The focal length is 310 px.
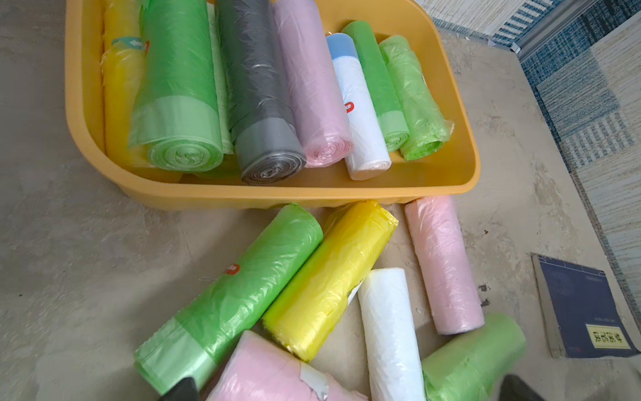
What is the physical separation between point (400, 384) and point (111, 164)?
24.3 centimetres

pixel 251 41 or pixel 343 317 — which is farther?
pixel 343 317

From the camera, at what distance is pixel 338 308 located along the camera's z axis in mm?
233

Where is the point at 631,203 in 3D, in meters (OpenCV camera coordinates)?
(0.579, 0.005, 0.513)

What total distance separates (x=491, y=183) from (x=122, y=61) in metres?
0.447

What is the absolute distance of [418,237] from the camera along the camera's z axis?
31.6 cm

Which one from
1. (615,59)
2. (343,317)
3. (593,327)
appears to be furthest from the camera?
(615,59)

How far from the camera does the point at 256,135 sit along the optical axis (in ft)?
0.706

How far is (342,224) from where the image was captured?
10.51 inches

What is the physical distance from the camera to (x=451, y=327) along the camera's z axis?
11.18 inches

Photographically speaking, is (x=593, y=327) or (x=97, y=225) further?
(x=593, y=327)

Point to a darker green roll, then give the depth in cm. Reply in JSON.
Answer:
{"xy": [235, 285], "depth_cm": 21.6}

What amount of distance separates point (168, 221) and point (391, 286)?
0.614ft

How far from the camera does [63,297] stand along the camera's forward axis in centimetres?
20.9

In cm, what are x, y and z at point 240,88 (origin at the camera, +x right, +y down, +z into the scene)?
(-5.6, -7.5, 23.0)

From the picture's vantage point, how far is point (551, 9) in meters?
0.588

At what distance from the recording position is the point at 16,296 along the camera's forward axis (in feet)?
0.658

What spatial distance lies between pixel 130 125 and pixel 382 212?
19.3 centimetres
